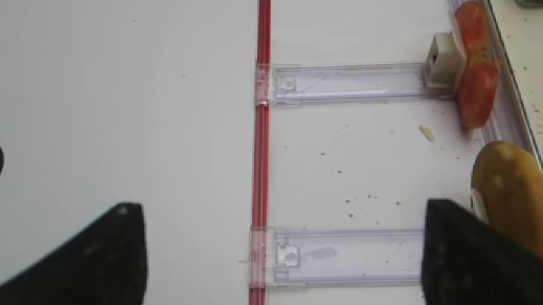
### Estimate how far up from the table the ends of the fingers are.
The drop is 21.2 cm.

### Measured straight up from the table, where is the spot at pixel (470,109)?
It's 2.9 cm up.

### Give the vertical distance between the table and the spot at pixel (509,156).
Its height is 8.7 cm.

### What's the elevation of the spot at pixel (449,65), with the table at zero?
Its height is 3.4 cm.

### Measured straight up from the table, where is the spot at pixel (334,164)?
Its height is 0.0 cm.

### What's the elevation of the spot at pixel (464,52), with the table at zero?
Its height is 4.7 cm.

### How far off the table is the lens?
The camera is at 32.9 cm.

